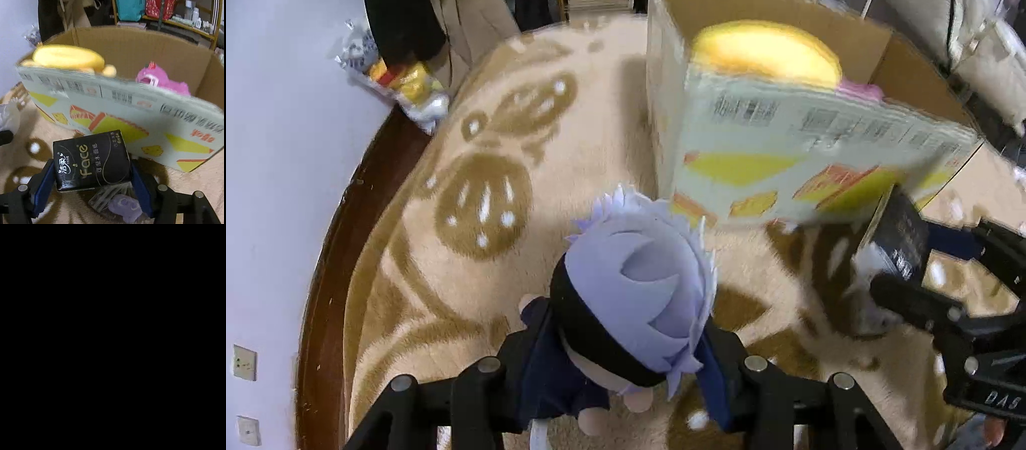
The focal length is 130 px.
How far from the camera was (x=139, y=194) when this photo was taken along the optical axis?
0.268 ft

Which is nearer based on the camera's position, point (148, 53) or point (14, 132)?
point (14, 132)

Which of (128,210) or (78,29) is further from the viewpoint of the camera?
(78,29)

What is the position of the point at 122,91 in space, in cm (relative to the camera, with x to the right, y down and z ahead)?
(0.8, -1.4, 9.4)

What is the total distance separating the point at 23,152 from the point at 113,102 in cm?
17.8

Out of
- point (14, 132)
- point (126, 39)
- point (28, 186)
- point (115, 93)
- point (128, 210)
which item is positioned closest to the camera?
point (28, 186)

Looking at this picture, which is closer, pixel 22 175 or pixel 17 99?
pixel 22 175

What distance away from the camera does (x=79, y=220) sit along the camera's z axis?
123 mm

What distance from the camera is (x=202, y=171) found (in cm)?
15.1

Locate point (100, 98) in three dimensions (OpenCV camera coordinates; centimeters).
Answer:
(-0.9, -1.1, 11.0)

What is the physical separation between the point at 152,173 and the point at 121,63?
18.5cm

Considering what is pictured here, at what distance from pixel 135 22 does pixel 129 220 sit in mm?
959

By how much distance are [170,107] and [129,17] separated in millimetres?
876

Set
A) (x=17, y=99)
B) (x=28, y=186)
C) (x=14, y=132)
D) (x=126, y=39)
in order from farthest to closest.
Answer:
(x=17, y=99) → (x=126, y=39) → (x=14, y=132) → (x=28, y=186)

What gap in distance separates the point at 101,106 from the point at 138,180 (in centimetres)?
6.9

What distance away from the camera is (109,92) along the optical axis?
0.330 feet

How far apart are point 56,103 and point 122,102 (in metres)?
0.086

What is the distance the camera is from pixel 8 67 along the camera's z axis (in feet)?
2.556

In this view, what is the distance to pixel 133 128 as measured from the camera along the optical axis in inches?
4.87

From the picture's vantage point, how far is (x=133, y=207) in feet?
0.406

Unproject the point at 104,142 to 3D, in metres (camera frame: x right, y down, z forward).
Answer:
(-0.006, 0.026, 0.113)

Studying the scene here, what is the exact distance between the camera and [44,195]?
0.068m

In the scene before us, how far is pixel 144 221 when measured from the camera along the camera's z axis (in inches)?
4.68
